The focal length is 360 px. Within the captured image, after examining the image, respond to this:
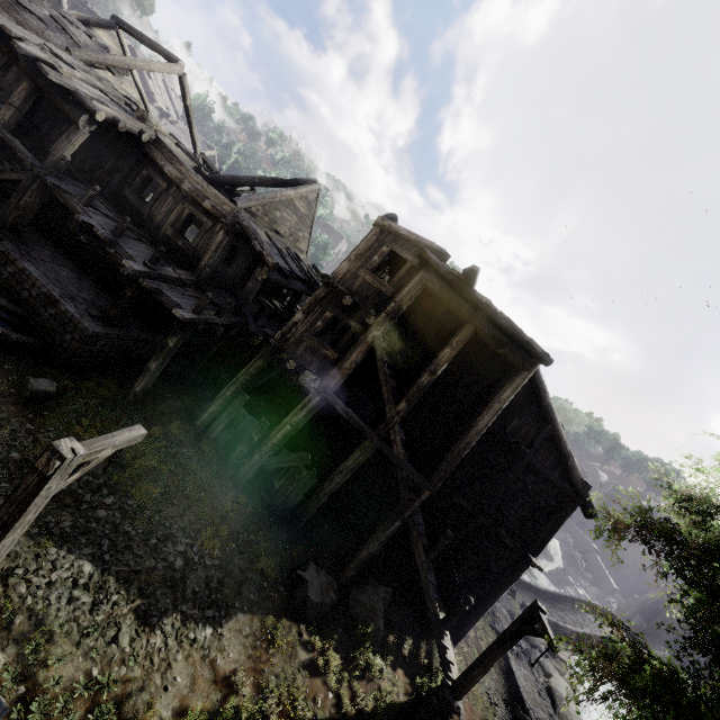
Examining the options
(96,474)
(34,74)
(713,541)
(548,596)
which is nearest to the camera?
(713,541)

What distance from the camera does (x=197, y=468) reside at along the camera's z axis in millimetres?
11156

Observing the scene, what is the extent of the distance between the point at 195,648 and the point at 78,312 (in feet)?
31.7

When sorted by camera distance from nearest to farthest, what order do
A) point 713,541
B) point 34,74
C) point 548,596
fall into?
point 713,541, point 34,74, point 548,596

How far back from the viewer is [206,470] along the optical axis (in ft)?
37.3

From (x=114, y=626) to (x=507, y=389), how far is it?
1134 cm

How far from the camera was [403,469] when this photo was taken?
11648 mm

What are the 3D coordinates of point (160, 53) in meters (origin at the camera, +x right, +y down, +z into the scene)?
(-9.92, -15.23, 17.89)

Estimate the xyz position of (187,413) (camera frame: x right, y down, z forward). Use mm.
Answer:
(-6131, 1897, 12781)

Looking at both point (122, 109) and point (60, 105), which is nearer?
point (60, 105)

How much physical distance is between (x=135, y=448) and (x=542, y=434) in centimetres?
1356

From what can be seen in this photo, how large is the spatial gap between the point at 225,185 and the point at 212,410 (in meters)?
10.3

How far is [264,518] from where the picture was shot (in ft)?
37.8

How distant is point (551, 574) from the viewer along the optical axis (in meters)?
46.8

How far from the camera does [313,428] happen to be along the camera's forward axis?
14.1 m

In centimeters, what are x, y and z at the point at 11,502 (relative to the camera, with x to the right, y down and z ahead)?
(-413, 169, 427)

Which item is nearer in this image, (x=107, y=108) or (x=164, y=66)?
(x=107, y=108)

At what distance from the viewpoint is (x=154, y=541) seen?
885 cm

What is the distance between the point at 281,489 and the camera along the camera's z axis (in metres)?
12.0

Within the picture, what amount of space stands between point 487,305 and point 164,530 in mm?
11012

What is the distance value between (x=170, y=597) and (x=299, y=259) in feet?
51.4

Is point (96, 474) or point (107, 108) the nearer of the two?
point (96, 474)

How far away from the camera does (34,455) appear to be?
8.51 m
